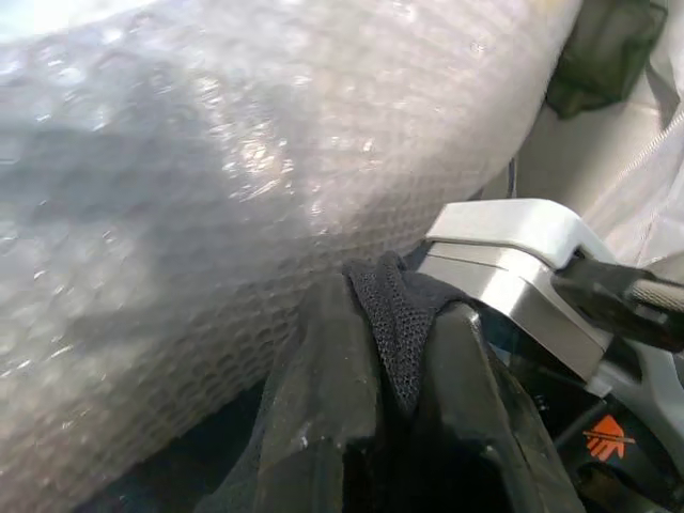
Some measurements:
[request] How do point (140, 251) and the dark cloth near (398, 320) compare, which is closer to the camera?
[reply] The dark cloth near (398, 320).
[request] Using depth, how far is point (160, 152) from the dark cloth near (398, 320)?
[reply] About 6.5cm.
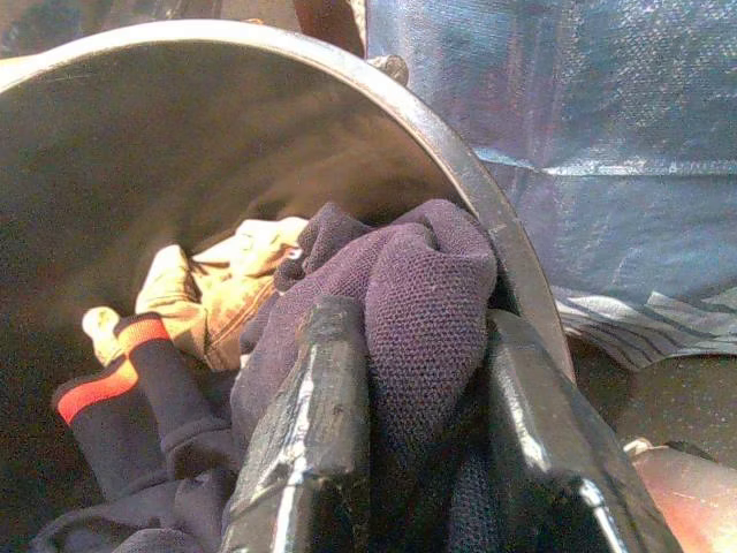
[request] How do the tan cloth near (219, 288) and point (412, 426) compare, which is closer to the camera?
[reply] Point (412, 426).
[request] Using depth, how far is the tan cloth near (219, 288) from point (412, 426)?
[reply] About 24.1cm.
